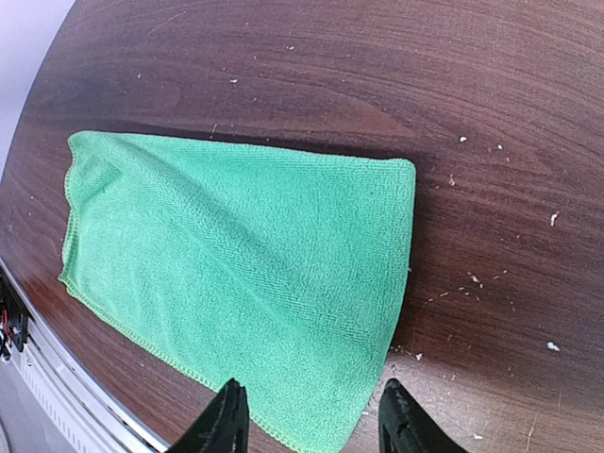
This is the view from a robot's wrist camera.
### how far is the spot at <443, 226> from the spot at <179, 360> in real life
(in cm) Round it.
19 centimetres

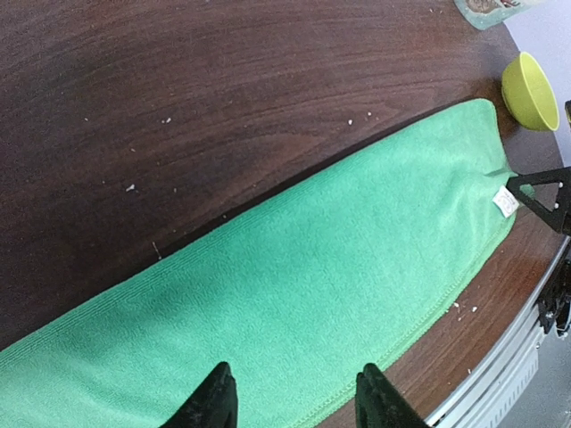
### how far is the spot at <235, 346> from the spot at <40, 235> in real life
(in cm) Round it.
14 centimetres

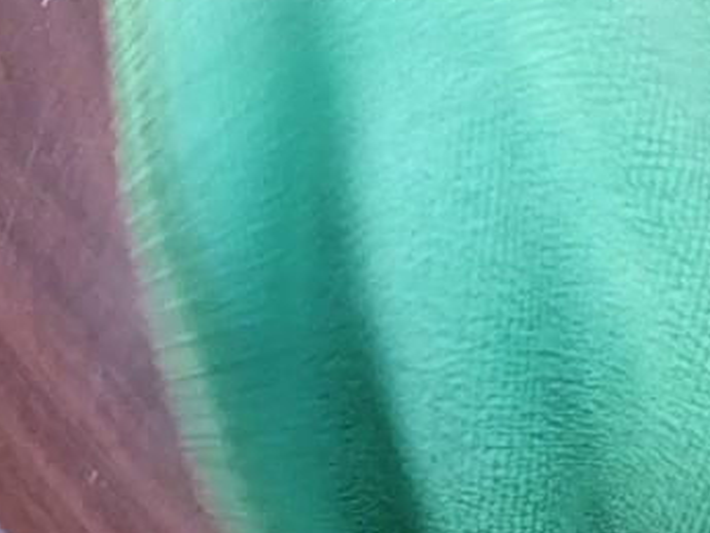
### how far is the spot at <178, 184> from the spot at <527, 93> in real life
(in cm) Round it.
5 centimetres

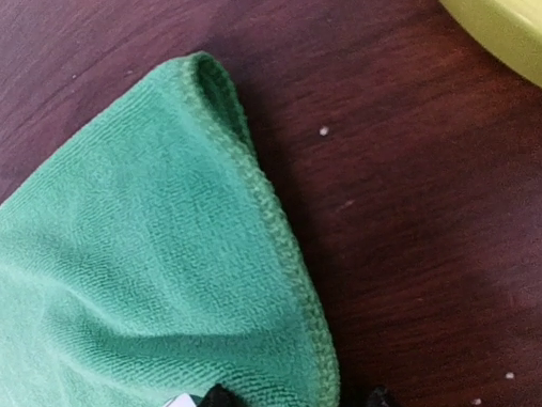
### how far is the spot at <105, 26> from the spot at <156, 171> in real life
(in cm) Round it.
8 centimetres

